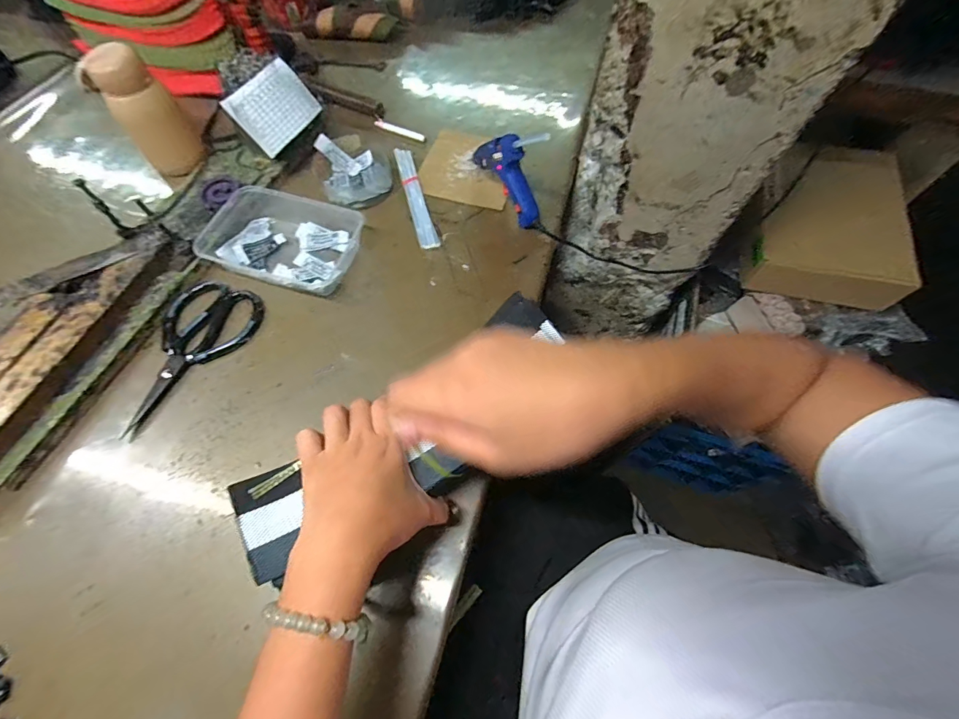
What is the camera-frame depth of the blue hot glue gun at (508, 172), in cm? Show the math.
Edge pixels: (518, 136), (518, 225)
Real size across the view ≈ 11.3 cm
Size in the image = 225 − 136 = 89 px
Focal length ≈ 410 px
Depth = focal length × real size ÷ size in the image = 410 × 11.3 ÷ 89 = 52.1 cm
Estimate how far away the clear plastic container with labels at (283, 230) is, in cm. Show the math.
Edge pixels: (209, 219), (355, 256)
Real size across the view ≈ 18.5 cm
Size in the image = √((355 − 209)² + (256 − 219)²) = 151 px
Depth = focal length × real size ÷ size in the image = 410 × 18.5 ÷ 151 = 50.2 cm
